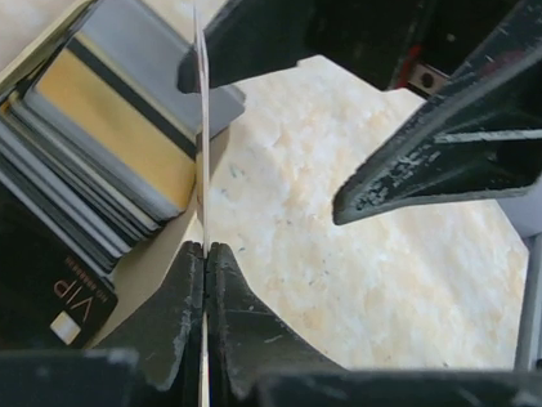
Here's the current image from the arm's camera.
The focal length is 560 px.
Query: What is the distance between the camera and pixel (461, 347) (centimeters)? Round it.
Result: 48 centimeters
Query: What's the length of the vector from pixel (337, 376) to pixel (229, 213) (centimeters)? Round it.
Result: 30 centimeters
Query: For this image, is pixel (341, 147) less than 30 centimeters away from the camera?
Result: Nope
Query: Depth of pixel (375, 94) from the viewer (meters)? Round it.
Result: 0.54 meters
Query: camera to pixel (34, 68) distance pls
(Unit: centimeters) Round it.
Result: 23 centimeters
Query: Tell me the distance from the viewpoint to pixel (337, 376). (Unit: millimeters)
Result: 34 millimeters
